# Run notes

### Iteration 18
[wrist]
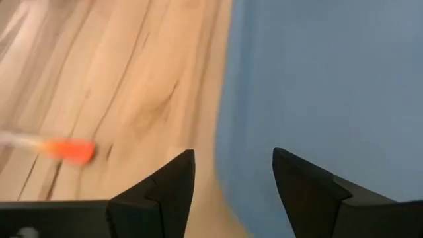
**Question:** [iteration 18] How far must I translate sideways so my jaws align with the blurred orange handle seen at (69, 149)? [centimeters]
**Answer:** 12.1 left


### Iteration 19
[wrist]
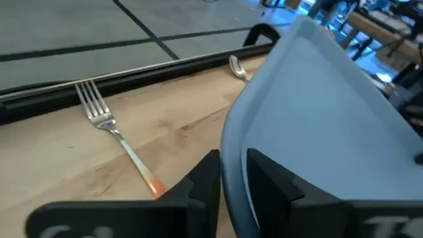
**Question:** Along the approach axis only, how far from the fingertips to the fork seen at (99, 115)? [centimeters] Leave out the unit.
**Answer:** 16.2

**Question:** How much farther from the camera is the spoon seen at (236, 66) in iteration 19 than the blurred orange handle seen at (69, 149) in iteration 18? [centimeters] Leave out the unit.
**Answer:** 28.1

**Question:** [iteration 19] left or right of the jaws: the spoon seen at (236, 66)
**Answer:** right

